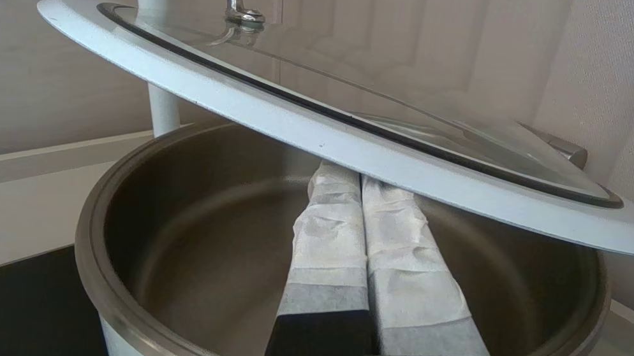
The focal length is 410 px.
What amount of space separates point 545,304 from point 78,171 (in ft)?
1.669

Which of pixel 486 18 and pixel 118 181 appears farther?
pixel 486 18

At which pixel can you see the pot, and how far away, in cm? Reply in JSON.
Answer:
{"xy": [182, 247], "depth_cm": 35.6}

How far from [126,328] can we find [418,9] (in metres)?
0.433

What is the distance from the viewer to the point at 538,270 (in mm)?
289

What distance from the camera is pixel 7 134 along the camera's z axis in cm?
50.7

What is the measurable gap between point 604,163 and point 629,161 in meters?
0.017

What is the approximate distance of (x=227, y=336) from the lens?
0.301m

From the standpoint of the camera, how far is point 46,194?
456 millimetres

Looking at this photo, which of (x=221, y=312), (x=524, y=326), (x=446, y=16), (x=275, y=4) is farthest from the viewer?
(x=275, y=4)

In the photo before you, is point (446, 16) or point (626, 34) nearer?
point (626, 34)

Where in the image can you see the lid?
(323, 120)

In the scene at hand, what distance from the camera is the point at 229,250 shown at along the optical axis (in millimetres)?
373

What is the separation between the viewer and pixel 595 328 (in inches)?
7.34

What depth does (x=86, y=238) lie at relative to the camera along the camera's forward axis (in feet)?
0.725

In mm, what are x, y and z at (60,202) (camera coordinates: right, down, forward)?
(-277, 26, 445)

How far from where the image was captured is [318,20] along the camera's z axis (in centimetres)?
60.9

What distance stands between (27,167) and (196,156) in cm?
25.4

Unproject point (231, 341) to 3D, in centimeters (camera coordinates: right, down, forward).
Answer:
(-6.2, 11.8, 29.8)
